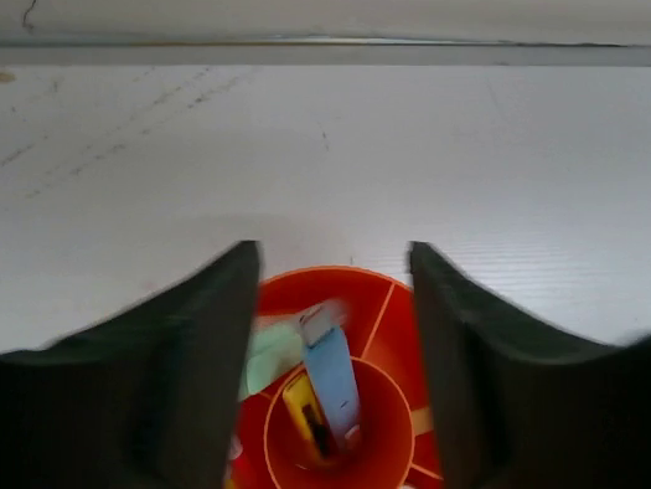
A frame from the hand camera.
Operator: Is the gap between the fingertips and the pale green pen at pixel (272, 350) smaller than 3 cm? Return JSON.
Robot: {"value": false}
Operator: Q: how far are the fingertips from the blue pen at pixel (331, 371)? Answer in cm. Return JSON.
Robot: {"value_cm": 7.4}
